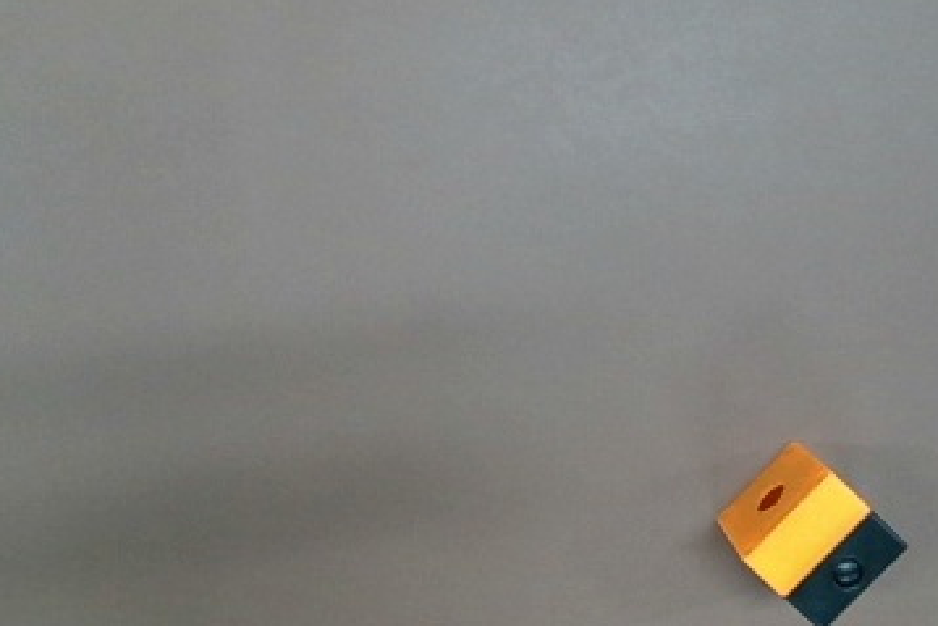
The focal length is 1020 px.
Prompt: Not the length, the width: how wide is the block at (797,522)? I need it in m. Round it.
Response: Roughly 0.09 meters.

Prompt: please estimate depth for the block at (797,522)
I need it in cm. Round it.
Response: Roughly 57 centimeters.

